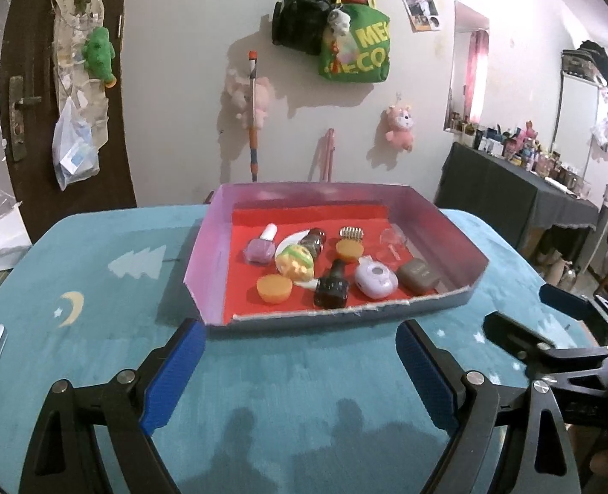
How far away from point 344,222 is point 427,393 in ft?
1.19

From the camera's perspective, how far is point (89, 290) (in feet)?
0.85

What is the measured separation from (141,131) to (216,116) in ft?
1.34

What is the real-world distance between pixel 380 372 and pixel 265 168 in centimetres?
122.8

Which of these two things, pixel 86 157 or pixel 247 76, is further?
pixel 247 76

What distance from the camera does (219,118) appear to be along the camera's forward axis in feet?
3.66

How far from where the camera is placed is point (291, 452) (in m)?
0.15

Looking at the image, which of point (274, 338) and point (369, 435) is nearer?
point (369, 435)

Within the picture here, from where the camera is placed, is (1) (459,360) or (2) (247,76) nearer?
(1) (459,360)

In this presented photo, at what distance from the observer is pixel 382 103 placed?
1.18 metres

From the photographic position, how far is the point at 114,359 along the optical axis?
0.19 metres

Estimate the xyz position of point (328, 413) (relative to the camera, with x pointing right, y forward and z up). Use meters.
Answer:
(0.020, 0.180, -0.133)

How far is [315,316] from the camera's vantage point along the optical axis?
8.76 inches

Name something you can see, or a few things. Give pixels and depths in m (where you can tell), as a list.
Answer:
- purple nail polish bottle (259, 249): 0.327 m
- door (24, 106)
- pink-walled box (209, 251): 0.291 m
- brown eyeshadow case (418, 274): 0.299 m
- green-and-yellow toy (296, 262): 0.288 m
- dark bottle (332, 287): 0.272 m

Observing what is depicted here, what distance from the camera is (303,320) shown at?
0.23 metres

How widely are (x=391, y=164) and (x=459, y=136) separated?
1.682ft

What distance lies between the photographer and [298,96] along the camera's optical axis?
1111 mm

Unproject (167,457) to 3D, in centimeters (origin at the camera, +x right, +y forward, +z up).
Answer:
(-10.1, 13.0, -15.8)
